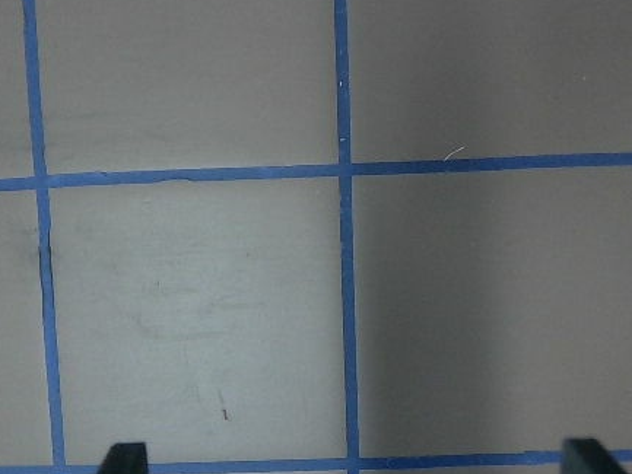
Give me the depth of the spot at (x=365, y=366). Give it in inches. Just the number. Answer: 21.6
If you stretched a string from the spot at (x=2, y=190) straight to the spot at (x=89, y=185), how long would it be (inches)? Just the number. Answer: 2.8
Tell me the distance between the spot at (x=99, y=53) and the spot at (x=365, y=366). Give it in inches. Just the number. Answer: 12.8
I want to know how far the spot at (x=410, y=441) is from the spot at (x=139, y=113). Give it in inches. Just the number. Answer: 13.4
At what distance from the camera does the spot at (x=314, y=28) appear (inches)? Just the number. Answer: 20.4
